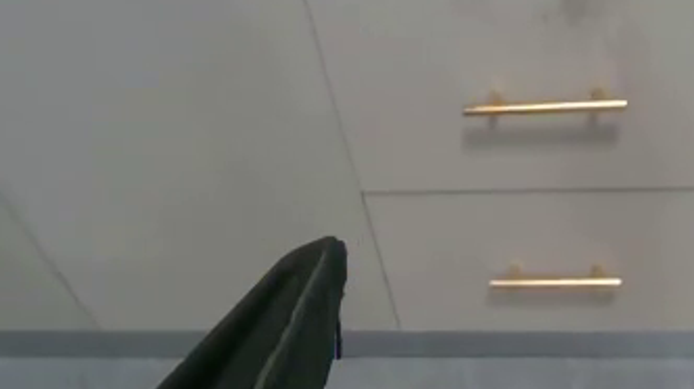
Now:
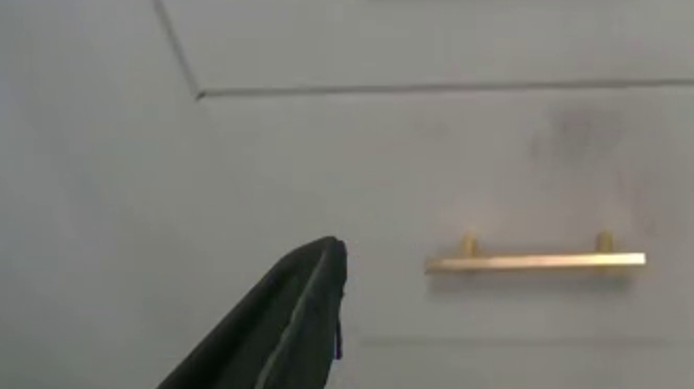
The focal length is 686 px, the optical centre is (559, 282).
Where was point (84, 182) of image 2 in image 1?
[209, 46]
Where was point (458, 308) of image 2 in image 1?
[484, 157]
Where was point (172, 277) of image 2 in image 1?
[265, 130]
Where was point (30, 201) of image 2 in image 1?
[165, 64]
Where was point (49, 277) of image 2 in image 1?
[169, 132]
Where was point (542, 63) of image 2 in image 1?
out of view
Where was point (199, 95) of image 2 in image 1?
out of view
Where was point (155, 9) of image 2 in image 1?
out of view
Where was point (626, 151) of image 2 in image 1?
[610, 17]
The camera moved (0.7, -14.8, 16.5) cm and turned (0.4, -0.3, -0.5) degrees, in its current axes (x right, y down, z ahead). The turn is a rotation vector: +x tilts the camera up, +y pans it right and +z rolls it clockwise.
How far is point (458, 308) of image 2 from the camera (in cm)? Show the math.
In image 1: (484, 157)
Lens distortion: small
Without the rotation = (484, 157) rotated by (-0.4, 0.3, 0.5) degrees = (489, 161)
Shift in y = 161 − 308 = -147 px
Pixels from centre = 161 − 282 = -121 px
Depth = (focal length × move down − pixels from centre × move ahead) ÷ shift = (686 × (-14.8) − (-121) × 16.5) ÷ (-147) = (-10152.8 − (-1996.5)) ÷ (-147) = -8156.3 ÷ (-147) = 55.5 cm
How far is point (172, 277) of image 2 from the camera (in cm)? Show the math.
In image 1: (265, 130)
Lens distortion: small
Without the rotation = (265, 130) rotated by (-0.4, 0.3, 0.5) degrees = (271, 133)
Shift in y = 133 − 277 = -144 px
Pixels from centre = 133 − 282 = -149 px
Depth = (focal length × move down − pixels from centre × move ahead) ÷ shift = (686 × (-14.8) − (-149) × 16.5) ÷ (-144) = (-10152.8 − (-2458.5)) ÷ (-144) = -7694.3 ÷ (-144) = 53.4 cm
